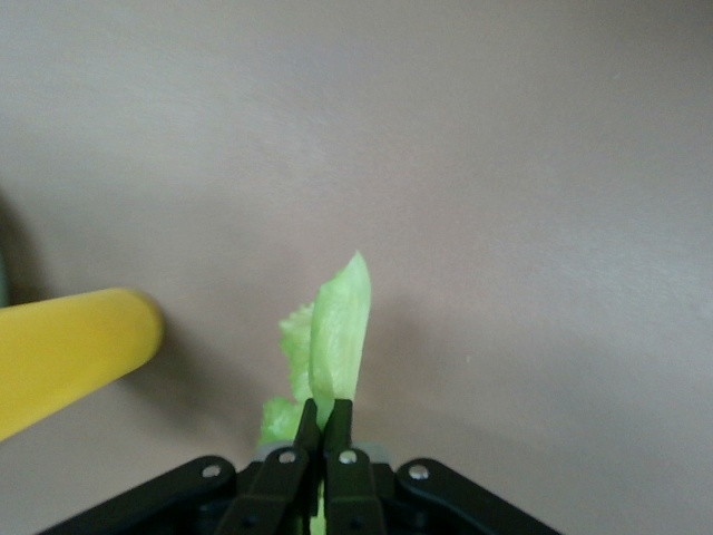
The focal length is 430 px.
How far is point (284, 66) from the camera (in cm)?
22.9
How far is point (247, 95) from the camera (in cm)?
23.1
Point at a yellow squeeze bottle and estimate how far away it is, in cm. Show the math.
Pixel: (65, 346)
Edges: (41, 302), (88, 392)
Span in the image = sqrt((88 - 41)^2 + (392 - 302)^2) = 102 px
Real span ≈ 4.2 cm
Distance = focal length * real span / span in the image = 430 * 4.2 / 102 = 17.7 cm
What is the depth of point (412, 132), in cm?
22.7
